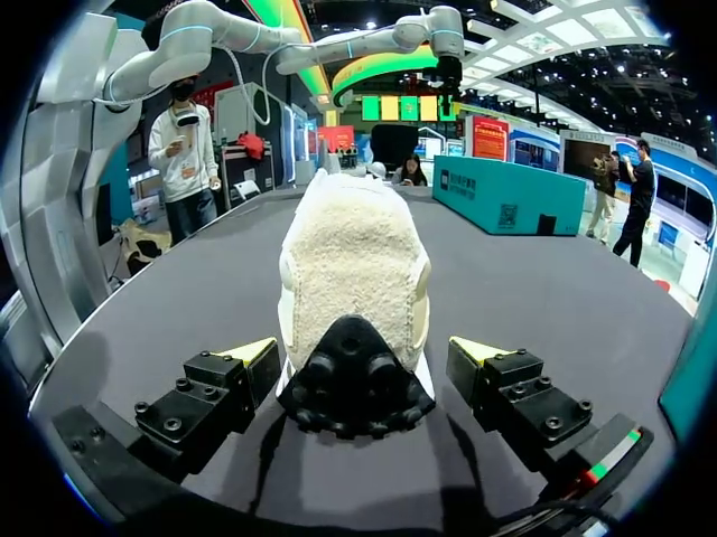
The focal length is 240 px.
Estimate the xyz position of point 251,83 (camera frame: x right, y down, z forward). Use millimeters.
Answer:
(-2273, -3515, 3439)

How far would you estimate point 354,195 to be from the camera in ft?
0.241

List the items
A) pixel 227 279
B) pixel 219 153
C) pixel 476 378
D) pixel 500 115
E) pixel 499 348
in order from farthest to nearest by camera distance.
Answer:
pixel 500 115 > pixel 219 153 > pixel 227 279 > pixel 499 348 > pixel 476 378

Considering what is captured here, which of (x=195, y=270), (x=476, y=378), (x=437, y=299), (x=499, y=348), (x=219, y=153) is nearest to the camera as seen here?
(x=476, y=378)

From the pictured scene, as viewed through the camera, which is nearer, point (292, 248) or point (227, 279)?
point (292, 248)

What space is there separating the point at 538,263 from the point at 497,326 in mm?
188

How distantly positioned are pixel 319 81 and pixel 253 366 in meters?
6.447

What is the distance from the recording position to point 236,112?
12.105 feet

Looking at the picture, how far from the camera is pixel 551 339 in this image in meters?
0.151

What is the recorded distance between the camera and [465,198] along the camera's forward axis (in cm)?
48.9

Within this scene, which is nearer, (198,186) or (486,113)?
(198,186)

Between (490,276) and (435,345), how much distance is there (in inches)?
5.58

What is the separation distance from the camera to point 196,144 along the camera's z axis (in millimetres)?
1033

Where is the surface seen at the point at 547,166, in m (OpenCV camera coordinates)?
(5.289, -2.633, 4.978)

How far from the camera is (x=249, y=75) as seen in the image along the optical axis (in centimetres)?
347.5

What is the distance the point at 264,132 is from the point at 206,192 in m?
3.758

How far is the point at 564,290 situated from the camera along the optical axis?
0.216 meters

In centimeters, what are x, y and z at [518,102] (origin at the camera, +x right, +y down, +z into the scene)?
(473.5, -476.8, 498.5)

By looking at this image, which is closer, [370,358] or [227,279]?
[370,358]

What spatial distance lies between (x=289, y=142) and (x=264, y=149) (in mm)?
3348

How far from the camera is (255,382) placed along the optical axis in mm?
84

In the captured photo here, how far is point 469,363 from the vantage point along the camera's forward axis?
78 millimetres

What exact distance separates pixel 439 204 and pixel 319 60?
0.583 metres
